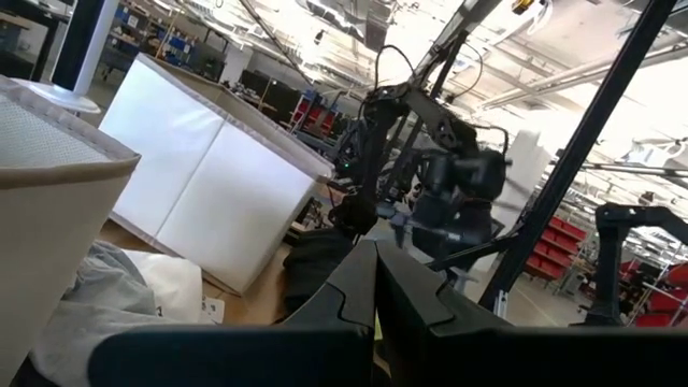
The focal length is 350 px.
Move the end effector until it points at the grey garment at 105,305 — how far in each direction, sideways and vertical? [millimeters] No need to be exact. Use a full sentence. -> The planar move that aligns the end effector with the grey garment at 105,305 is 203 mm left and 121 mm down.
